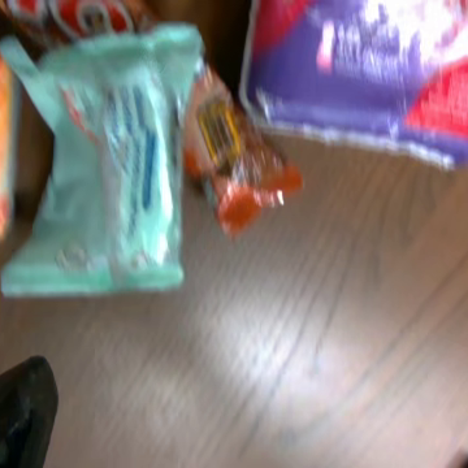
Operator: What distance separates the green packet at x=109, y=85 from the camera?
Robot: Its depth is about 168 millimetres.
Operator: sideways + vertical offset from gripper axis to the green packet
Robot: Approximately 59 millimetres to the left and 55 millimetres up.
